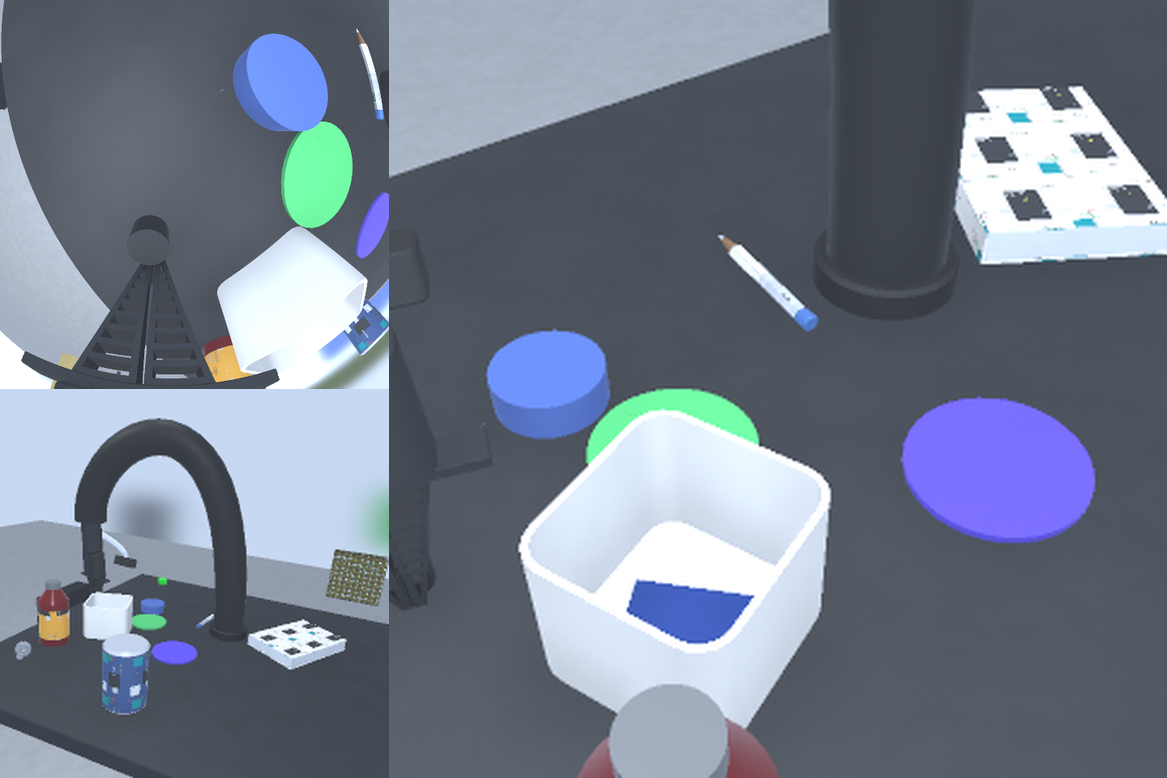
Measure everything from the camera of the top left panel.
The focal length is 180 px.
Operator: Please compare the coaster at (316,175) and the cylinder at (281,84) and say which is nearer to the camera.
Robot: The cylinder.
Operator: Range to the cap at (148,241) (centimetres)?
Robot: 9.7 cm.
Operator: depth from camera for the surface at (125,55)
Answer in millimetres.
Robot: 82 mm.
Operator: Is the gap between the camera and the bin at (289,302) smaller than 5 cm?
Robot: No.
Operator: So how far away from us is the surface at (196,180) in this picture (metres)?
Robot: 0.111 m.
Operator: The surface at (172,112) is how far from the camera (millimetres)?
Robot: 97 mm.
